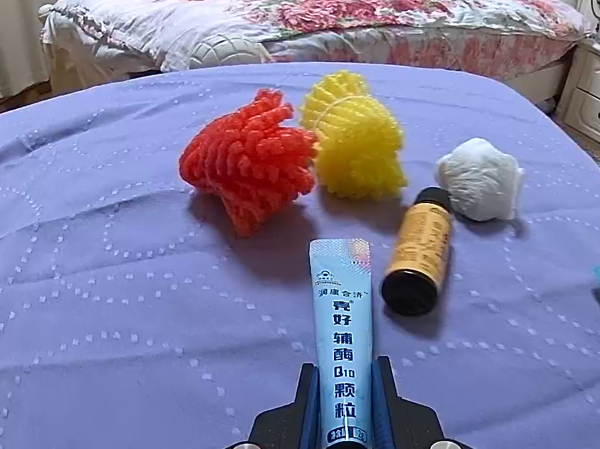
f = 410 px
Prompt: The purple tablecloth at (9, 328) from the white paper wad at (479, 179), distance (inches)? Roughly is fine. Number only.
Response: 10

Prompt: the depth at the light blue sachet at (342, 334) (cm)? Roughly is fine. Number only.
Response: 13

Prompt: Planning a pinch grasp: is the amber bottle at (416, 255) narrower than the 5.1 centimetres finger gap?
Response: yes

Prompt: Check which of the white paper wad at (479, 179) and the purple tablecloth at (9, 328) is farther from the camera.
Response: white paper wad

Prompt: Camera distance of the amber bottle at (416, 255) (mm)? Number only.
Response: 156

